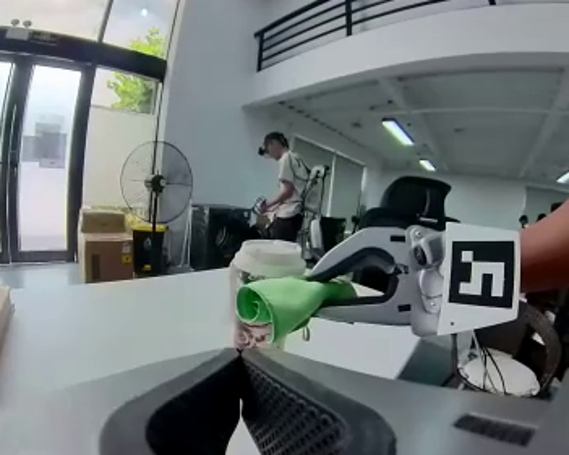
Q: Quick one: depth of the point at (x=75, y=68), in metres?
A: roughly 1.899 m
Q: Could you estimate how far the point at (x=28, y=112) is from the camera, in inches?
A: roughly 64.0 in
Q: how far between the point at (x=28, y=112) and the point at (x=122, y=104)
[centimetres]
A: roughly 115.1 cm
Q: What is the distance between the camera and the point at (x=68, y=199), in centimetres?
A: roughly 214.3 cm
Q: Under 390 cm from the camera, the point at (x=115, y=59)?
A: yes
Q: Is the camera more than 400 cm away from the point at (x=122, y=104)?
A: no
